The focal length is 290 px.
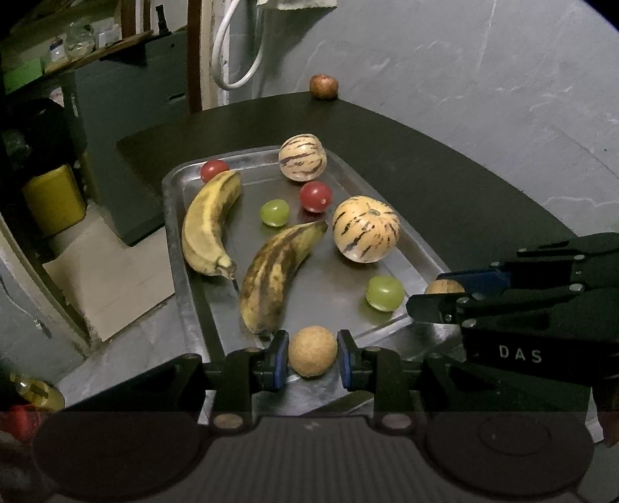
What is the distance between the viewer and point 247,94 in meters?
0.75

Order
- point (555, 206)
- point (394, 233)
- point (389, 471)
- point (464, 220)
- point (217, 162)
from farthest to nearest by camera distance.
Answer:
point (555, 206) → point (464, 220) → point (217, 162) → point (394, 233) → point (389, 471)

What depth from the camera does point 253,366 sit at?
104 mm

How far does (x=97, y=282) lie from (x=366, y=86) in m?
1.27

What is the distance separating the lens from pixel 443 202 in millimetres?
327

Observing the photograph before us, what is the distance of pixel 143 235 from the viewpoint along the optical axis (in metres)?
1.18

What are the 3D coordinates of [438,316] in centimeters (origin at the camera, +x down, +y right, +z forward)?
(2.8, 7.2, 15.5)

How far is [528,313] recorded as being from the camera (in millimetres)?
94

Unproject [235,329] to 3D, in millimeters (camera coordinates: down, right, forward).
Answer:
(40, -52, 181)

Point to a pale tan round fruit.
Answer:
[312,356]

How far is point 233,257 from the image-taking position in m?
0.23

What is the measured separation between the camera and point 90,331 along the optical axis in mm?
862

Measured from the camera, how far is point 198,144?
35.4 cm

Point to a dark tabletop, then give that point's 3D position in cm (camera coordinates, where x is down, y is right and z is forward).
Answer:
(445, 186), at (-11.3, 18.0, 35.5)

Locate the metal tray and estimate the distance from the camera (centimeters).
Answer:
[178,248], 20.0 centimeters

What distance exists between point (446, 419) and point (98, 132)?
46.84 inches

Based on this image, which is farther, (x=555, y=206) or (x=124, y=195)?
(x=124, y=195)

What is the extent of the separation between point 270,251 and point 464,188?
316 mm

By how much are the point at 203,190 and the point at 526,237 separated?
39.1 centimetres

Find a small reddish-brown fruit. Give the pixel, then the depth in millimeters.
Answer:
(324, 86), 524 millimeters
